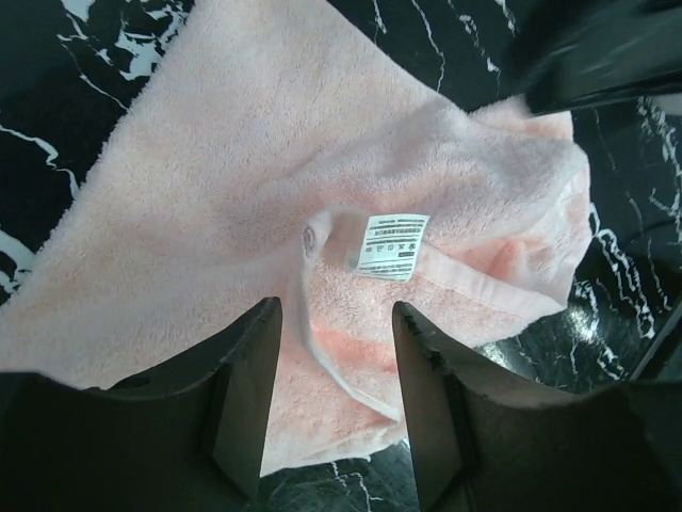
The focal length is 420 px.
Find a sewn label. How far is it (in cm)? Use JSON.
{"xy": [391, 242], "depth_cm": 16.4}
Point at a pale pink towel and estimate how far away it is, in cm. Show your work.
Pixel: (273, 130)
Edges: (101, 156), (495, 339)
Size in pixels = √((495 − 101)² + (339 − 156)²) = 434 px
Actual size ≈ 21.0 cm
Distance = focal length × actual size / size in pixels = 420 × 21.0 / 434 = 20.3 cm
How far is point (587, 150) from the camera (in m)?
0.336
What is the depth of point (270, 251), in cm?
19.9
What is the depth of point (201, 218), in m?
0.195
